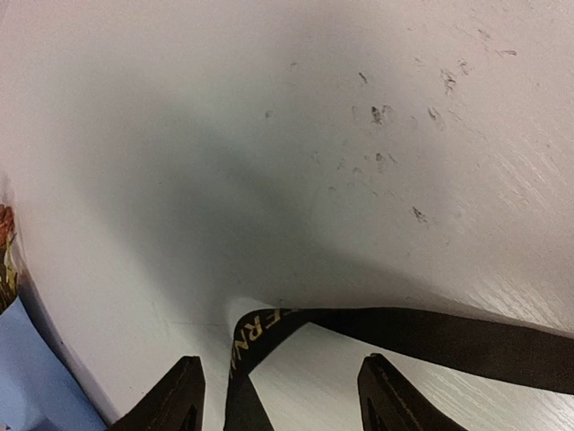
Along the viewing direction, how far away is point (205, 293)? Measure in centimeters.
around 12.8 cm
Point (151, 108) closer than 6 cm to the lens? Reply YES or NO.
NO
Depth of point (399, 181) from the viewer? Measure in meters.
around 0.091 m
